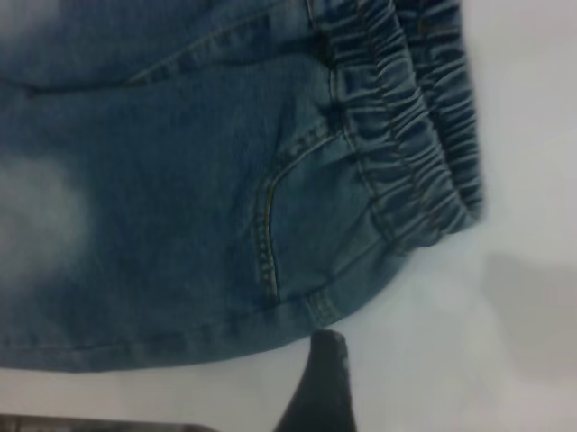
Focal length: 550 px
Query: Find the depth of the surface at <54, 113>. I need it in metres. Round it. Return JSON.
Result: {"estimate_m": 0.38}
Query: Estimate how far from the lens the surface at <240, 283> is. I need it in metres. Round it. Return JSON.
Result: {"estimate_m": 0.32}
Query: In terms of distance to the camera, which is greater: the surface at <287, 356> or the surface at <471, 20>? Return JSON.
Result: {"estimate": "surface at <287, 356>"}
